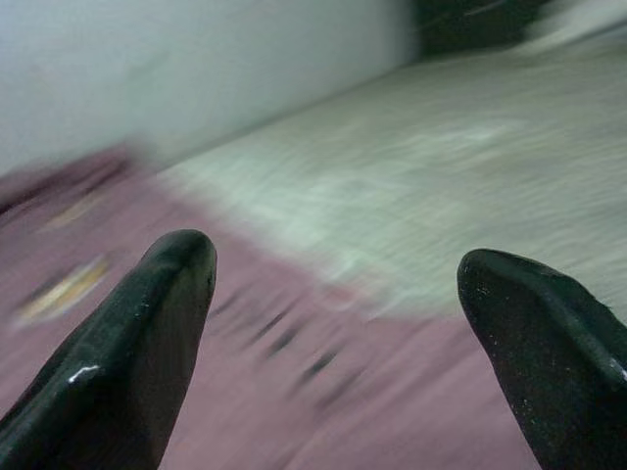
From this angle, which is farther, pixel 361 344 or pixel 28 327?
pixel 28 327

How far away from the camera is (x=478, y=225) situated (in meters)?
0.435

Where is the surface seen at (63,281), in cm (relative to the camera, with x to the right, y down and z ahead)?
(-37.9, 7.2, 59.4)

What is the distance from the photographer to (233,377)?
298mm

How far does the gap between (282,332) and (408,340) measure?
104 millimetres

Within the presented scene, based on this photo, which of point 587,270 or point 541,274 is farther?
point 587,270

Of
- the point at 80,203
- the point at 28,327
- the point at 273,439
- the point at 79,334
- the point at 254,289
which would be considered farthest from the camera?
the point at 80,203

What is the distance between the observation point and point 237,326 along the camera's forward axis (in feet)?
1.151

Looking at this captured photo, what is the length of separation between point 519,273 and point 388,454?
165mm

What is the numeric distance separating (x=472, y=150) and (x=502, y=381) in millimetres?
609

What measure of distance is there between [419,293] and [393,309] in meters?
0.059

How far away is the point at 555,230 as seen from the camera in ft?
1.272

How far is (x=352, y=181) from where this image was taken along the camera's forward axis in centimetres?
66.9

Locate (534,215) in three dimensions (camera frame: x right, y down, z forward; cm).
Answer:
(23.3, -1.9, 42.1)

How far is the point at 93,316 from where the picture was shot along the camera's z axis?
2.52 inches

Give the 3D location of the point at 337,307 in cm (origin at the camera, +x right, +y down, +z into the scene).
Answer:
(1.8, 6.1, 32.7)

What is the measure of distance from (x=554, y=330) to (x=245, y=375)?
26.3cm

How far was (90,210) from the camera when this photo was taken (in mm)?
903

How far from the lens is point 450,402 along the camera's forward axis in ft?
0.706

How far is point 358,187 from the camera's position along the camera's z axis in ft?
2.093

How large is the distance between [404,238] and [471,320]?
1.195 ft

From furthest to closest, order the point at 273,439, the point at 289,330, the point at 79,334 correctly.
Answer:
the point at 289,330
the point at 273,439
the point at 79,334
